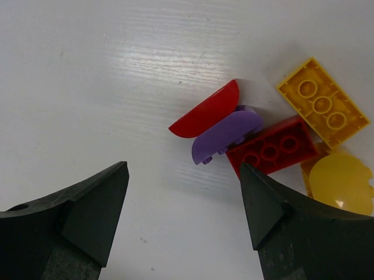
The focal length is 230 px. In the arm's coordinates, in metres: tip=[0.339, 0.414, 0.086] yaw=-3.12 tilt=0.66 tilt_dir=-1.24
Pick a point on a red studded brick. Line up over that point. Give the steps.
Red studded brick: at (272, 150)
Going straight down, the gripper lands at: (195, 151)
Offset right in the picture ≈ 0.059 m
Offset up in the picture ≈ 0.001 m
Picture right, in the arm's axes = (cos(yaw), sin(yaw)) = (cos(-3.12), sin(-3.12)) = (-1.000, -0.022)
Picture up, in the arm's axes = (-sin(yaw), cos(yaw)) = (0.022, -1.000)
Move = offset right × picture right + offset up × picture up = 0.059 × (-1.000, -0.022) + 0.001 × (0.022, -1.000) = (-0.059, -0.002) m
New position = tip + move = (0.339, 0.414) + (-0.059, -0.002) = (0.280, 0.412) m
Length of the move = √((-0.059)² + (-0.002)²) = 0.059 m
Lined up before moving (within 0.02 m)? 0.059 ≥ 0.02, so no
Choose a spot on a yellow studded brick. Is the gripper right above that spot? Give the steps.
Yellow studded brick: at (321, 102)
Going straight down, the gripper lands at: (195, 151)
Offset right in the picture ≈ 0.091 m
Offset up in the picture ≈ 0.040 m
Picture right, in the arm's axes = (cos(yaw), sin(yaw)) = (cos(-3.12), sin(-3.12)) = (-1.000, -0.022)
Picture up, in the arm's axes = (-sin(yaw), cos(yaw)) = (0.022, -1.000)
Move = offset right × picture right + offset up × picture up = 0.091 × (-1.000, -0.022) + 0.040 × (0.022, -1.000) = (-0.090, -0.042) m
New position = tip + move = (0.339, 0.414) + (-0.090, -0.042) = (0.249, 0.372) m
Length of the move = √((-0.090)² + (-0.042)²) = 0.099 m
Lined up (within 0.02 m)? 0.099 ≥ 0.02, so no
